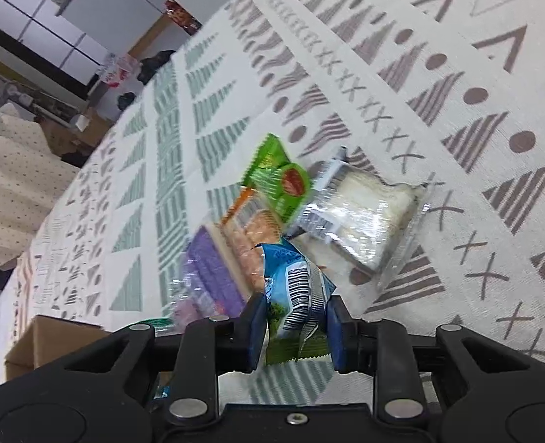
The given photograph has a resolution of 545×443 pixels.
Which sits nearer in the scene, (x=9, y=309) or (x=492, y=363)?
(x=492, y=363)

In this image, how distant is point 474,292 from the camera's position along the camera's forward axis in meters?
0.157

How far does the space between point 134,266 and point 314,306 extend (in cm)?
30.5

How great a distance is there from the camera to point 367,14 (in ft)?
0.935

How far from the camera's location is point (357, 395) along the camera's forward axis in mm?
179

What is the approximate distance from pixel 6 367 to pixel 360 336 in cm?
42.2

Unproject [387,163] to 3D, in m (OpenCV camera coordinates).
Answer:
(0.072, -0.036, 0.221)

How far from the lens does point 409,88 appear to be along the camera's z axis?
230 mm

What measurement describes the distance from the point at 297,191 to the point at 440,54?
14.2 centimetres

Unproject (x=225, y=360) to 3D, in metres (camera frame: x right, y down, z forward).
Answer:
(-0.013, 0.037, 0.093)

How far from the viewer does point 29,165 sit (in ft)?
2.901

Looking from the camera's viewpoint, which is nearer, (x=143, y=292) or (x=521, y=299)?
(x=521, y=299)

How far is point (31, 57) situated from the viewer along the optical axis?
8.193 ft

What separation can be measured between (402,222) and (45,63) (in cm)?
350.8

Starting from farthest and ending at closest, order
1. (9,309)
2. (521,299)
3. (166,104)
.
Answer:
(9,309)
(166,104)
(521,299)

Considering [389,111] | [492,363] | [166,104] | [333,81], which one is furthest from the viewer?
[166,104]

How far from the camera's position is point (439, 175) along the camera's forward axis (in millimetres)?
192

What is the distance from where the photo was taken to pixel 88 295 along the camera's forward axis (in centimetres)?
44.0

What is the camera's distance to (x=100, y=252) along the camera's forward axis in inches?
18.15

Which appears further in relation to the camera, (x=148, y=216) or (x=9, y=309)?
(x=9, y=309)

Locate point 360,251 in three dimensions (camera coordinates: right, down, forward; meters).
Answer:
(0.046, 0.016, 0.188)

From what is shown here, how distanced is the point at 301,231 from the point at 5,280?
1.595 meters

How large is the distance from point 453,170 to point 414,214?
0.034 metres
